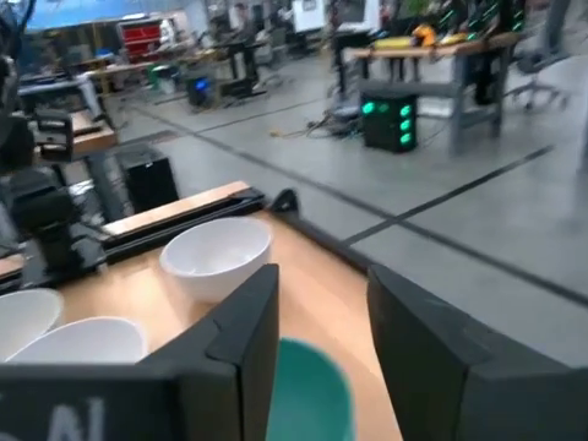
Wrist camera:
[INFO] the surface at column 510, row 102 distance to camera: 4.6 metres.
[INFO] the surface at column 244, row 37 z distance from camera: 5.5 metres.
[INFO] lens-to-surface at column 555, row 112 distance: 4.2 metres.
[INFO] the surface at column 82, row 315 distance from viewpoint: 0.6 metres.
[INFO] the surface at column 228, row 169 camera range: 3.8 metres.
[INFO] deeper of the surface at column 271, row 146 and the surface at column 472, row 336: The surface at column 271, row 146.
